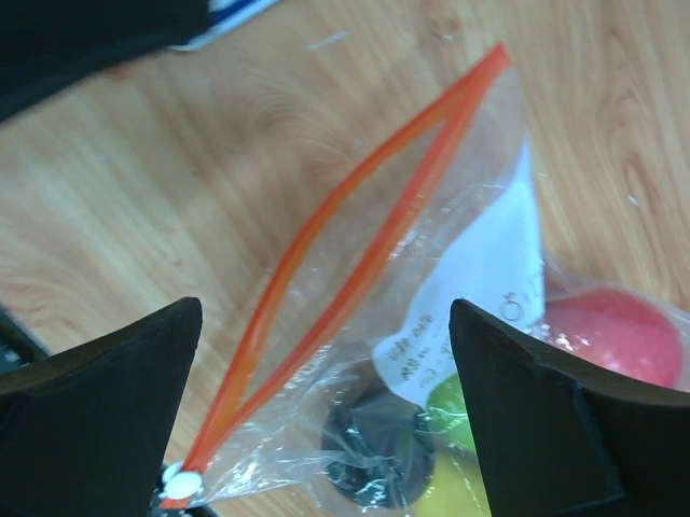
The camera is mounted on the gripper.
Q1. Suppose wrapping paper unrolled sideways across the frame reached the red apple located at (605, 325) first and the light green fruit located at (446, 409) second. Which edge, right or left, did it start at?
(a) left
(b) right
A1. (b)

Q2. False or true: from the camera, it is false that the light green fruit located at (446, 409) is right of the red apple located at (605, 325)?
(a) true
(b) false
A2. (a)

